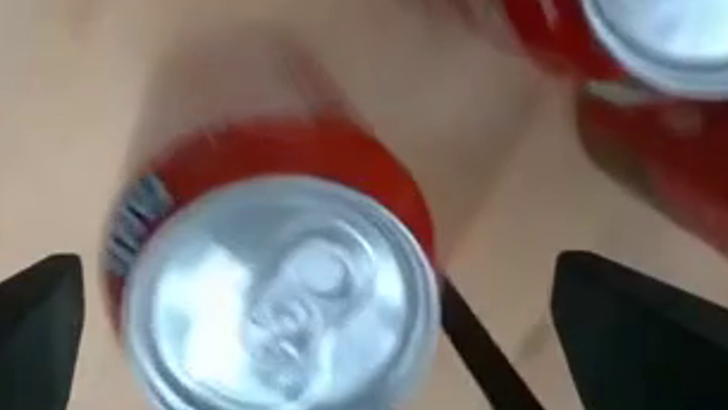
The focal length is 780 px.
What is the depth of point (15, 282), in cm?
9.5
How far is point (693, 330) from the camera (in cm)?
7.8
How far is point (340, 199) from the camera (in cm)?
12.5
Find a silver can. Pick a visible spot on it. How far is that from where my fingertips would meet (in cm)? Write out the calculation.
Where the fingertips would meet: pixel (328, 280), depth ≈ 10.9 cm
Silver can: pixel (285, 294), depth ≈ 12.8 cm
Ahead = object depth − fingertip depth = 12.8 − 10.9 = 1.9 cm
Right of the fingertips ≈ -0.5 cm
Down from the fingertips ≈ 0.6 cm
Distance = √(ahead² + right² + down²) = √(1.9² + (-0.5)² + 0.6²) = 2.1 cm
